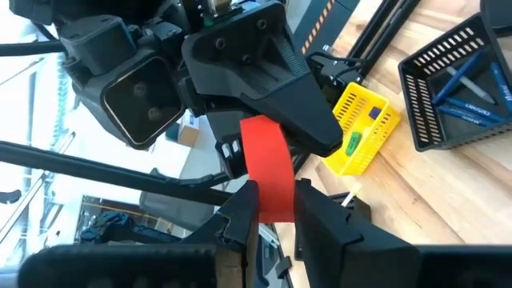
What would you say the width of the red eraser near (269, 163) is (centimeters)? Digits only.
2
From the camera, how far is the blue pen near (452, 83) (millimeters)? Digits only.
365
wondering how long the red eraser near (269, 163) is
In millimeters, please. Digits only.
49
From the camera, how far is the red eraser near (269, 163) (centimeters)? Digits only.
11
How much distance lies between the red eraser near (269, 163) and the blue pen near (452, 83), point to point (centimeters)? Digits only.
39
